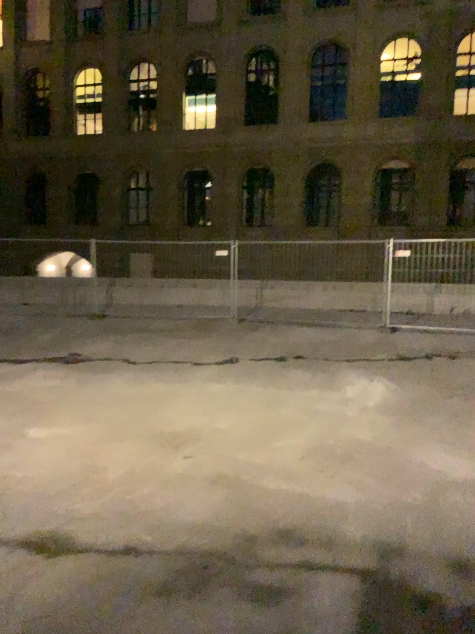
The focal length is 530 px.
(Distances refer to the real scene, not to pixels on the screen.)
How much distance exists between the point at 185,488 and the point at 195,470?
0.30 m

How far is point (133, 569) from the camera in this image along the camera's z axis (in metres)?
2.72

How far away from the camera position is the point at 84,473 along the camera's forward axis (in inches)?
155

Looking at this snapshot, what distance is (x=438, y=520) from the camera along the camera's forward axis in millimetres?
3180

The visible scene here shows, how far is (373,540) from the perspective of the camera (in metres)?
2.97

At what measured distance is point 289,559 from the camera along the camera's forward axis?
2.79m

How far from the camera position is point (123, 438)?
4648 millimetres

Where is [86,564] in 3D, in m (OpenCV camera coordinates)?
(-0.78, 1.33, 2.77)

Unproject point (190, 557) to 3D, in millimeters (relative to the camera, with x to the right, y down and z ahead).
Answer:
(-246, 1320, 2834)

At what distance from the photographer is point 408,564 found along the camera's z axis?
8.92ft

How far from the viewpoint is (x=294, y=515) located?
329 centimetres

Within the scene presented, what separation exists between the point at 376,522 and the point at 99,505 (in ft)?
5.74

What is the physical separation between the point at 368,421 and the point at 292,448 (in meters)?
0.92

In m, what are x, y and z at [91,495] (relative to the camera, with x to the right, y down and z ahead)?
(-0.98, 1.25, 3.58)

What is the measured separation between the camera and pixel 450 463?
402 cm
